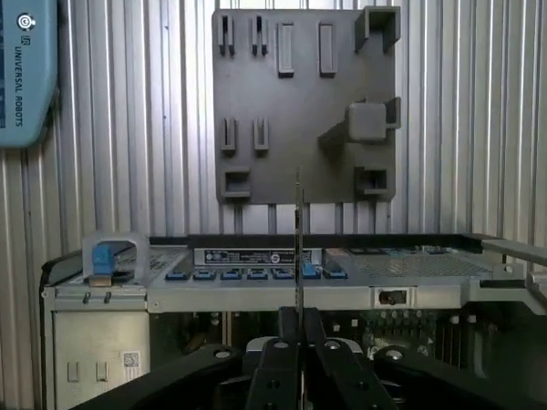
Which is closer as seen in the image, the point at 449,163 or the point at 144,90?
the point at 144,90

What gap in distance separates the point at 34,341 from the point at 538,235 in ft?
2.01

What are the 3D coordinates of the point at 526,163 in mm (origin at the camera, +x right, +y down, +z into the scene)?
(307, -50, 433)

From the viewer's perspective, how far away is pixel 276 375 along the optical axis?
8.8 cm

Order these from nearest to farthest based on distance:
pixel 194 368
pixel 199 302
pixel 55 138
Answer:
pixel 194 368 → pixel 199 302 → pixel 55 138

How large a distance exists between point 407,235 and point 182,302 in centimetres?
27.5

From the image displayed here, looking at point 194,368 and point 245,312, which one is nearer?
point 194,368

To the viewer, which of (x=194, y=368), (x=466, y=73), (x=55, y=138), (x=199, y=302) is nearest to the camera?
(x=194, y=368)

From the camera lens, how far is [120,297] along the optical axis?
9.68 inches

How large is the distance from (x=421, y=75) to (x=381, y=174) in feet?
0.45

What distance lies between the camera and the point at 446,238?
0.41m

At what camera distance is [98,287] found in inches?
9.74

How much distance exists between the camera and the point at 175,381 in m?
0.09

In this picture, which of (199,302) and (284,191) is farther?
(284,191)

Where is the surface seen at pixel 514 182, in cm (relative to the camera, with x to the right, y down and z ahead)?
(29.3, -2.7, 43.3)

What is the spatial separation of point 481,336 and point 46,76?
1.805 ft

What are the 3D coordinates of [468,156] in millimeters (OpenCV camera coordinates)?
(233, -58, 428)

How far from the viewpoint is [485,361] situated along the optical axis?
405 mm

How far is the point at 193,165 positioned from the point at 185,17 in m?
0.17

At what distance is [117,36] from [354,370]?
0.43 metres

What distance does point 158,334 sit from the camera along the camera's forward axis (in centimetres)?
27.3

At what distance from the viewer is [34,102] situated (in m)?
0.36

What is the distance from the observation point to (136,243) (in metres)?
0.28
